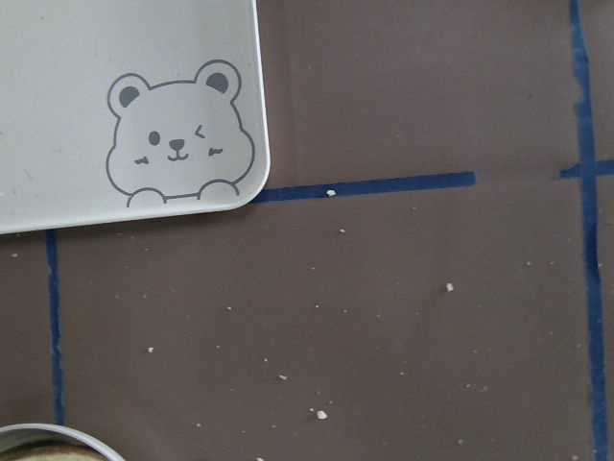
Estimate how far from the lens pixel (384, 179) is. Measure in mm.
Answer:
316 mm
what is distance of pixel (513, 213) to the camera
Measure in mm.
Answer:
304 mm
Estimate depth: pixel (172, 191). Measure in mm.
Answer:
335 mm
